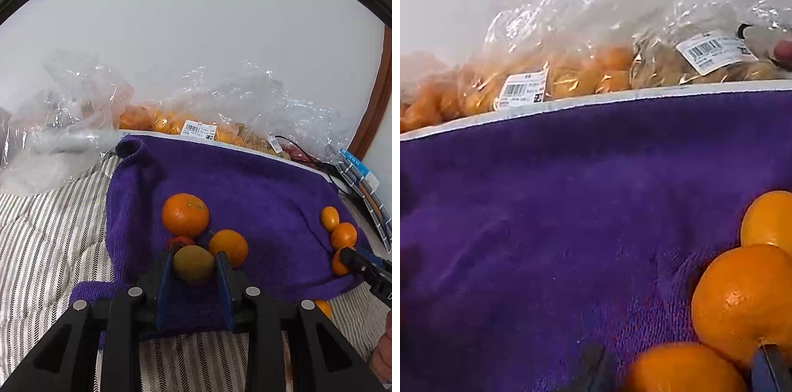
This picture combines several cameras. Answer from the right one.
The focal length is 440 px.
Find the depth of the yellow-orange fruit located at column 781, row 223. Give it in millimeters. 152 mm
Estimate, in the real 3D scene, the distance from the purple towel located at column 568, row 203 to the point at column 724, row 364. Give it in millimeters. 151 mm
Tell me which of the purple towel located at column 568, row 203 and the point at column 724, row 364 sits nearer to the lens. the point at column 724, row 364
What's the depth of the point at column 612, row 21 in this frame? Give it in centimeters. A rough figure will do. 37 cm
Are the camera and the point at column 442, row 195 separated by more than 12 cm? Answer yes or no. yes
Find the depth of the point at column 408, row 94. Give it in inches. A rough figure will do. 16 in
